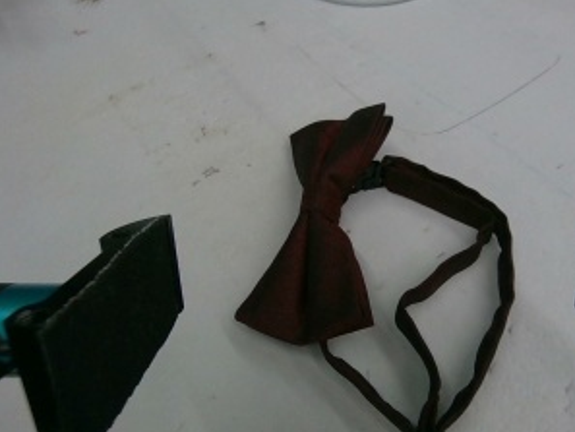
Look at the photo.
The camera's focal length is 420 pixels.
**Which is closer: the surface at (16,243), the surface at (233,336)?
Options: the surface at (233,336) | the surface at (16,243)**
the surface at (233,336)

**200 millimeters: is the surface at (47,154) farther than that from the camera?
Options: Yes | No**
Yes

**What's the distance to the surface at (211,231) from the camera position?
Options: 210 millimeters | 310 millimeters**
210 millimeters

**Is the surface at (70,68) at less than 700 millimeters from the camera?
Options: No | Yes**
Yes

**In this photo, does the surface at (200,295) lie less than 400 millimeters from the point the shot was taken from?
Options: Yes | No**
Yes

